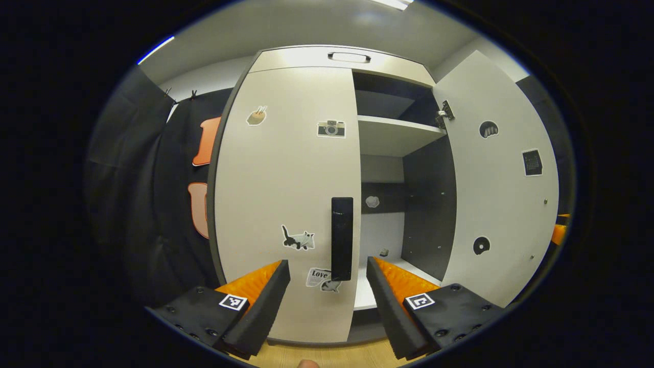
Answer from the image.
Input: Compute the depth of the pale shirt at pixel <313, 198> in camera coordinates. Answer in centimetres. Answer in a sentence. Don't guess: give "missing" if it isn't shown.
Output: missing
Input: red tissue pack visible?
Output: nope
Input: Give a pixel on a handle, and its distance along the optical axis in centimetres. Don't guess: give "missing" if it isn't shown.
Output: <342, 238>, 21.2 centimeters
